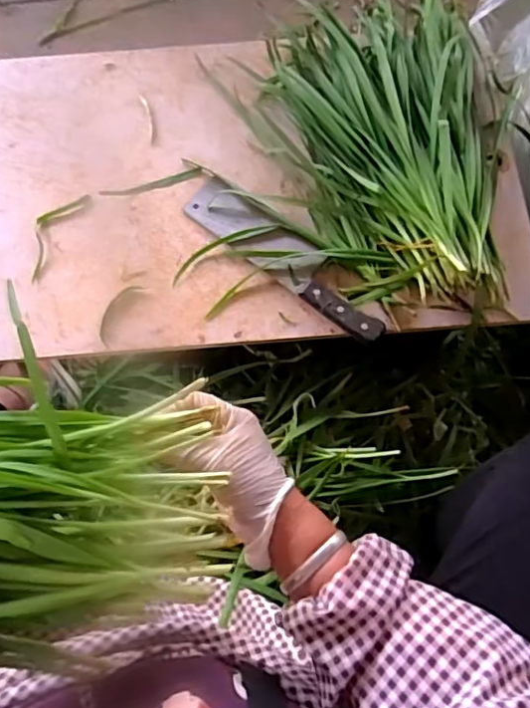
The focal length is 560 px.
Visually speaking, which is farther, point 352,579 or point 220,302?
point 220,302

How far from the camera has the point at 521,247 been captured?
655 millimetres

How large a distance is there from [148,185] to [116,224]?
61 mm

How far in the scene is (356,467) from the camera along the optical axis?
63.1cm

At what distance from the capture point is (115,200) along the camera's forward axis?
2.183 feet

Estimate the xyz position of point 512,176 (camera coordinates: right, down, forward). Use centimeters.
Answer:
(29.9, -21.4, 66.8)

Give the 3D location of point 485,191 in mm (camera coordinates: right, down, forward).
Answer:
(245, -180, 615)

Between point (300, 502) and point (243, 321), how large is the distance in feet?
0.852

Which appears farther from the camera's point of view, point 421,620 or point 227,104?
point 227,104

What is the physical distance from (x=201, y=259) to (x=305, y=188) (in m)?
0.152

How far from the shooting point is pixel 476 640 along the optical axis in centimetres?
36.5

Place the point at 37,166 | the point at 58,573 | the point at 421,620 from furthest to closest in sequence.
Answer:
1. the point at 37,166
2. the point at 421,620
3. the point at 58,573

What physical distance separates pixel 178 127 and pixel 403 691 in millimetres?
632

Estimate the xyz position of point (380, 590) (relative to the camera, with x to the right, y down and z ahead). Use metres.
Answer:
(0.076, 0.157, 0.373)

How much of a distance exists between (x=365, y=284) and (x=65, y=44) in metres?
0.941

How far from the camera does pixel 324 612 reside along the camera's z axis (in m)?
0.369

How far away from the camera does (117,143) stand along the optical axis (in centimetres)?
69.3

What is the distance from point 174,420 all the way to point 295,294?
262 millimetres

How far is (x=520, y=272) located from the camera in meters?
0.649

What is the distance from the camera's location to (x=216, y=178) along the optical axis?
26.55 inches

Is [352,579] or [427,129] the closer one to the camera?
[352,579]

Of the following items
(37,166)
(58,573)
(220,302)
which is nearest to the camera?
(58,573)

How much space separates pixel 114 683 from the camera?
38.4 cm
